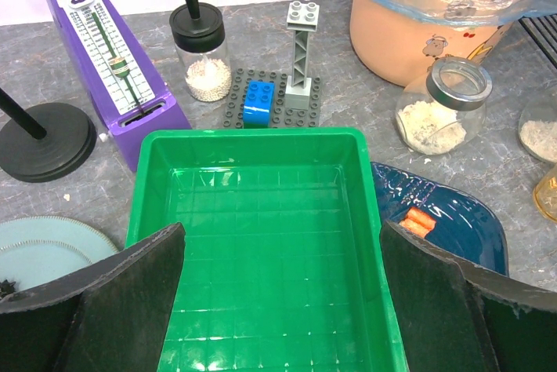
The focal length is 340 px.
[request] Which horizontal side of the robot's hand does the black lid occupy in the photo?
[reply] left
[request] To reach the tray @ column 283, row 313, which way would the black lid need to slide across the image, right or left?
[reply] right
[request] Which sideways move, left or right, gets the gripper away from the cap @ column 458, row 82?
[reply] left
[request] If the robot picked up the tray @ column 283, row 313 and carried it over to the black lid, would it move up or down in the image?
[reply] up
